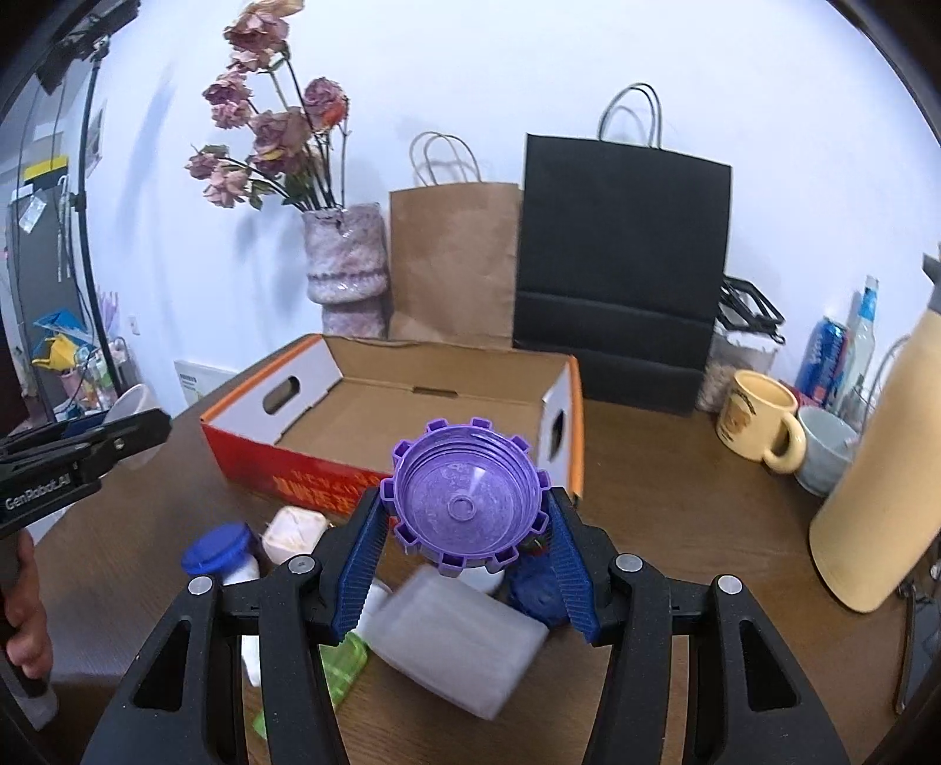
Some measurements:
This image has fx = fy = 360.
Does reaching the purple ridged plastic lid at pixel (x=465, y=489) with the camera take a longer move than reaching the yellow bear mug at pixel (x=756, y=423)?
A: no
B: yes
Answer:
A
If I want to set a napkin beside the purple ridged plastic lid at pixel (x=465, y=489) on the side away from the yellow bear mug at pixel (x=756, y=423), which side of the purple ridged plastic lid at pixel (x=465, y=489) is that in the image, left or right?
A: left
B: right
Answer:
A
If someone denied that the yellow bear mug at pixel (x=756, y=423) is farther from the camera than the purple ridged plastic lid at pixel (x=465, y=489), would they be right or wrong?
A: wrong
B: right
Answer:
A
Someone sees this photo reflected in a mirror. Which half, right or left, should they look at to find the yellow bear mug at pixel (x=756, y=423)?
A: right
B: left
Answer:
B
